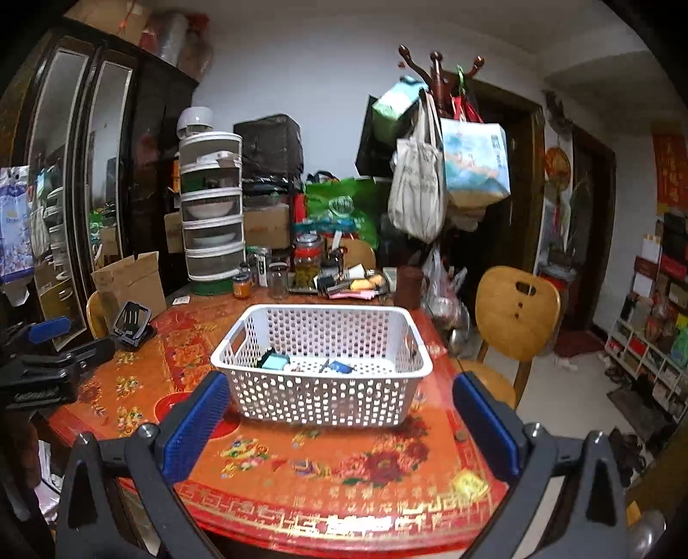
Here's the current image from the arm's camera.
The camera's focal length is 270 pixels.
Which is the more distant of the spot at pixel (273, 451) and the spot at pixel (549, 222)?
spot at pixel (549, 222)
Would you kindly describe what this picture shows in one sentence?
The picture shows a cluttered room in a home, with a white perforated basket holding a few small items on a red-orange floral table, and gripper jaws in the foreground.
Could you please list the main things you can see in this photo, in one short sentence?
I can see a table, a plastic basket, jars, a wooden chair, stacked containers, a coat rack with bags, a dark mirrored wardrobe and gripper jaws.
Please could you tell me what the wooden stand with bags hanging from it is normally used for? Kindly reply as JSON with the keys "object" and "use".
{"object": "coat rack", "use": "hanging coats, hats and bags"}
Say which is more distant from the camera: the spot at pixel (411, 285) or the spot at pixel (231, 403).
spot at pixel (411, 285)
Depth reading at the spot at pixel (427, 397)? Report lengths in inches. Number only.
17.8
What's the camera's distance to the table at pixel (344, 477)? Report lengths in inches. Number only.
11.8
